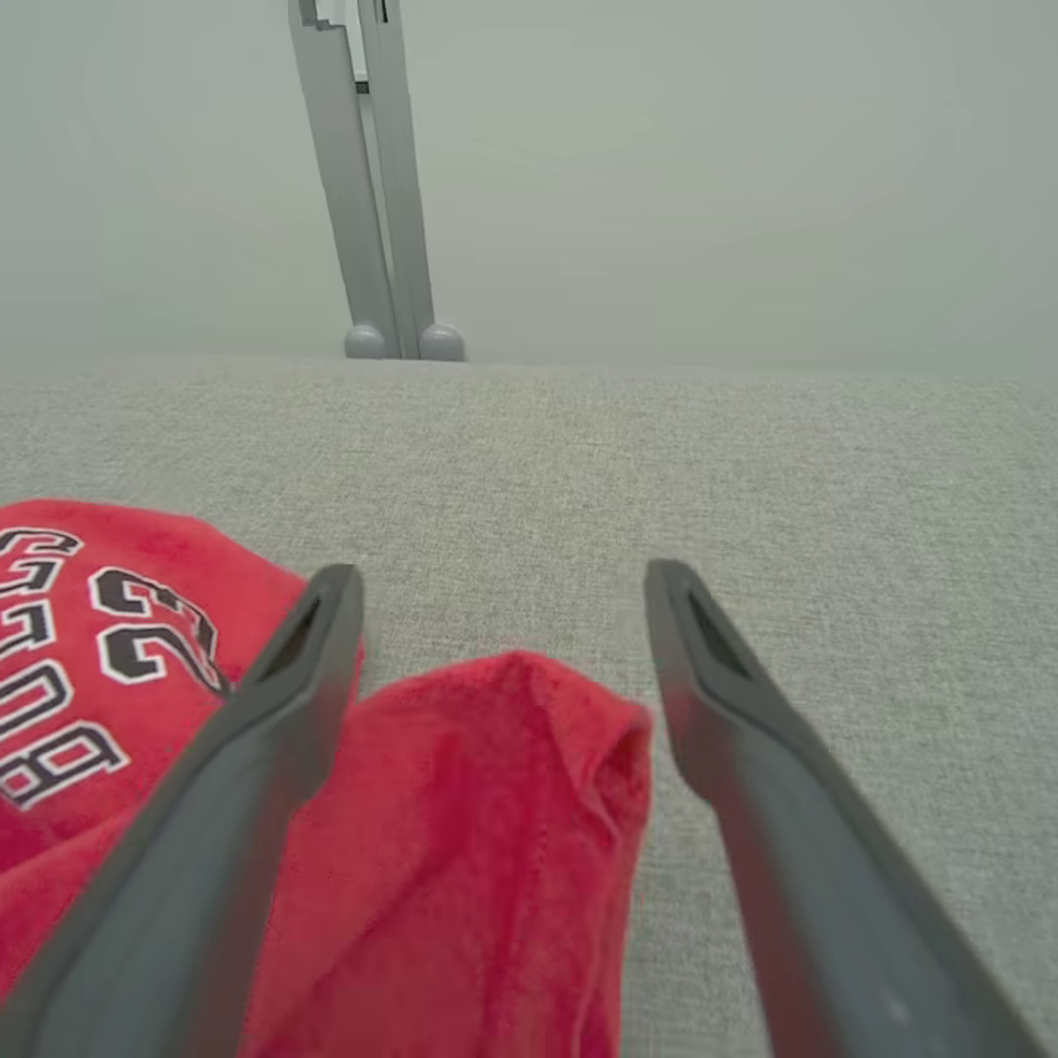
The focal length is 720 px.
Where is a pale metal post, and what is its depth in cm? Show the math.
Position in the image: (400, 185)
Opposite edges: (324, 189), (416, 173)
Size in pixels = √((416 - 324)² + (189 - 173)²) = 93 px
True size ≈ 7.7 cm
Depth = focal length · true size / size in pixels = 720 · 7.7 / 93 = 59.6 cm
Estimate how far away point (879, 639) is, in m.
0.20
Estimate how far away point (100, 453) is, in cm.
28.5
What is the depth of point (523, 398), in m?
0.31
